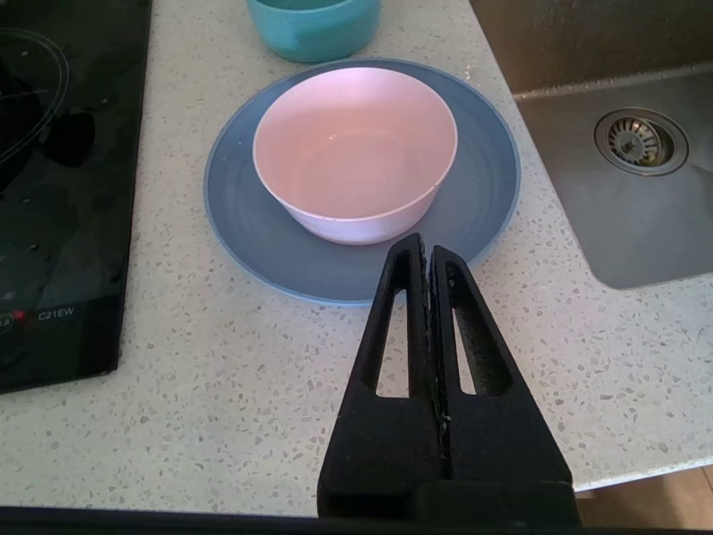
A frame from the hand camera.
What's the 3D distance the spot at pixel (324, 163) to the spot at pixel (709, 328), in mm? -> They're about 236 mm apart.
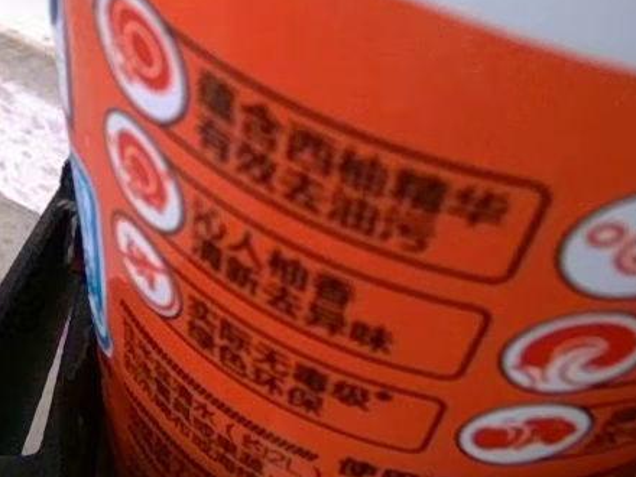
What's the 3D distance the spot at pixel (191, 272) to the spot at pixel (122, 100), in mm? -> They're about 13 mm apart.
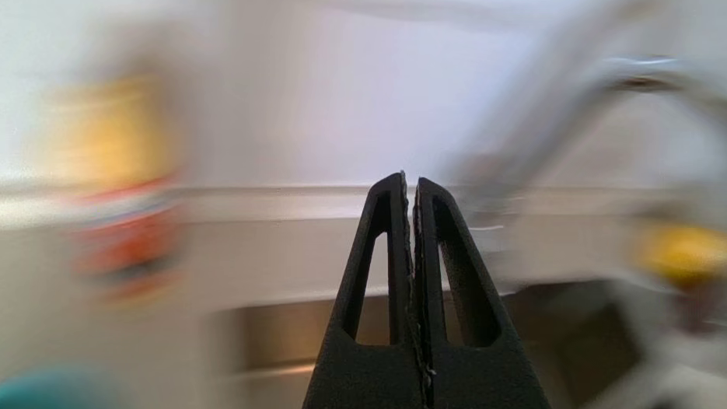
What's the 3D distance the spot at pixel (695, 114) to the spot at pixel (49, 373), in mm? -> They're about 668 mm apart.
